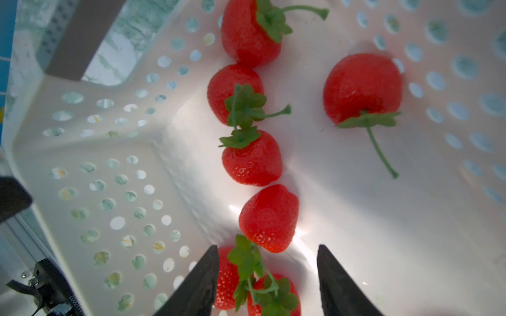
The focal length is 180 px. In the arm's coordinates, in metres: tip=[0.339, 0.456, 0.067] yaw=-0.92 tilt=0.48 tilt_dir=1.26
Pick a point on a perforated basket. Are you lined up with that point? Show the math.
Perforated basket: at (139, 198)
Going straight down, the gripper lands at: (273, 230)
Offset right in the picture ≈ -0.123 m
Offset up in the picture ≈ 0.009 m
Picture right, in the arm's axes = (cos(yaw), sin(yaw)) = (cos(-0.92), sin(-0.92)) = (0.606, -0.796)
Picture up, in the arm's axes = (-sin(yaw), cos(yaw)) = (0.796, 0.606)
Move = offset right × picture right + offset up × picture up = -0.123 × (0.606, -0.796) + 0.009 × (0.796, 0.606) = (-0.067, 0.103) m
New position = tip + move = (0.339, 0.456) + (-0.067, 0.103) = (0.272, 0.559) m
Distance to move = √((-0.067)² + 0.103²) = 0.123 m
Lined up (within 0.02 m)? 0.123 ≥ 0.02, so no
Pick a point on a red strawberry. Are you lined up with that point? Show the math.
Red strawberry: at (269, 213)
Going straight down, the gripper lands at: (273, 230)
Offset right in the picture ≈ -0.004 m
Offset up in the picture ≈ 0.009 m
Picture right, in the arm's axes = (cos(yaw), sin(yaw)) = (cos(-0.92), sin(-0.92)) = (0.606, -0.796)
Picture up, in the arm's axes = (-sin(yaw), cos(yaw)) = (0.796, 0.606)
Move = offset right × picture right + offset up × picture up = -0.004 × (0.606, -0.796) + 0.009 × (0.796, 0.606) = (0.005, 0.009) m
New position = tip + move = (0.339, 0.456) + (0.005, 0.009) = (0.344, 0.465) m
Distance to move = √(0.005² + 0.009²) = 0.010 m
Lined up (within 0.02 m)? 0.010 < 0.02, so yes
